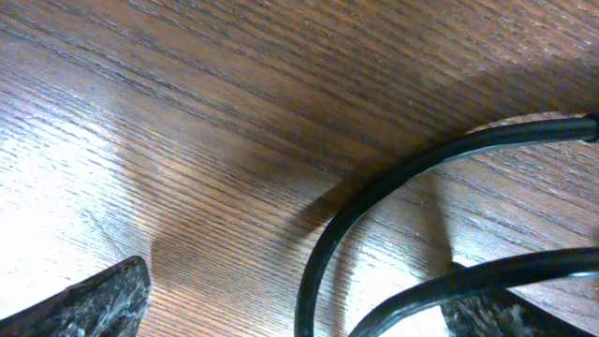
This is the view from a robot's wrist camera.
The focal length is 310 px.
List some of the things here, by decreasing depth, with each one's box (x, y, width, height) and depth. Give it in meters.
black cable: [350, 248, 249, 89]; 0.079 m
black cable: [295, 115, 304, 222]; 0.077 m

